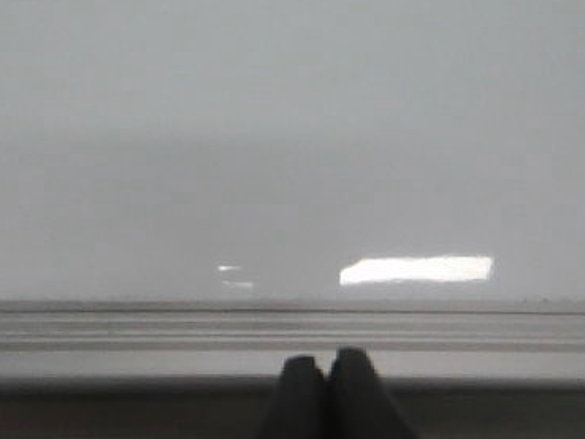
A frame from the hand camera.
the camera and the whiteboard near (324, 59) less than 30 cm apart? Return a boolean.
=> true
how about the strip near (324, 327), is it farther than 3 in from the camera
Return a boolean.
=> true
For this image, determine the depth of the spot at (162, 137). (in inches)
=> About 7.8 in from the camera.
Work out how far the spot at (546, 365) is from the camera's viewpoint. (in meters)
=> It's roughly 0.178 m from the lens.
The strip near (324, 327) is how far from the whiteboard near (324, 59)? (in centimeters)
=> About 6.9 cm apart.
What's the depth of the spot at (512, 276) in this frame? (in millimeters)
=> 194 mm from the camera.
